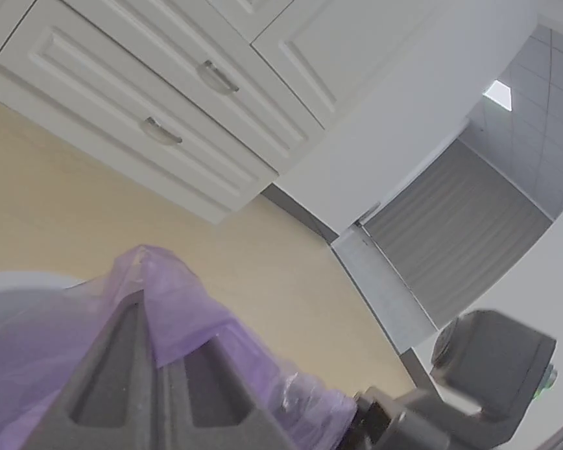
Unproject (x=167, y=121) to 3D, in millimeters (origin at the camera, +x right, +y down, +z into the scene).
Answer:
(-252, -230, 705)

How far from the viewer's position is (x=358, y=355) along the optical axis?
1491mm

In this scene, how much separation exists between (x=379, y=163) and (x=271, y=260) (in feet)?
4.138

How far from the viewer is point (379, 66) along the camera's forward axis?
35.41 inches

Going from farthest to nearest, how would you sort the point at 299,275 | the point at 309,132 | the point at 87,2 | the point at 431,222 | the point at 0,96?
the point at 431,222
the point at 299,275
the point at 309,132
the point at 0,96
the point at 87,2

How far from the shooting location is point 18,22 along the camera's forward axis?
0.389 metres

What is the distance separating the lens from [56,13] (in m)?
0.415

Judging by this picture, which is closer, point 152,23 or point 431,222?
point 152,23

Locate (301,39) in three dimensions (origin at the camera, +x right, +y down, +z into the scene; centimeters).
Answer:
(7.0, -41.4, 71.9)

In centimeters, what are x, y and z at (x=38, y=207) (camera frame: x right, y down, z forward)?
(-39.0, -0.8, 46.0)

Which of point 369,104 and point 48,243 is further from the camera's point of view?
point 369,104

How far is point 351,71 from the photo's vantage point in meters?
0.863

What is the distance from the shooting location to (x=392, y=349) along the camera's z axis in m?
2.137

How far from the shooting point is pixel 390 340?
7.361 feet

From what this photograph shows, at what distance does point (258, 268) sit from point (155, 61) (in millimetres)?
762

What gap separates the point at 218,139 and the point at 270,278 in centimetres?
56.0

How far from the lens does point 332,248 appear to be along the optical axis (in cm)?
281.3

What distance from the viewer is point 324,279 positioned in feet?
6.091

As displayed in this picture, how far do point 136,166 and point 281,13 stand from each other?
1.644 ft

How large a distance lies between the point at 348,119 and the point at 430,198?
516.6 cm

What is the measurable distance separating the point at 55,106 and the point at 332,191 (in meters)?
1.857

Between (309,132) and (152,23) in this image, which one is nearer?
(152,23)

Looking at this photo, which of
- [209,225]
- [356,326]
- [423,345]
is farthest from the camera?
[423,345]
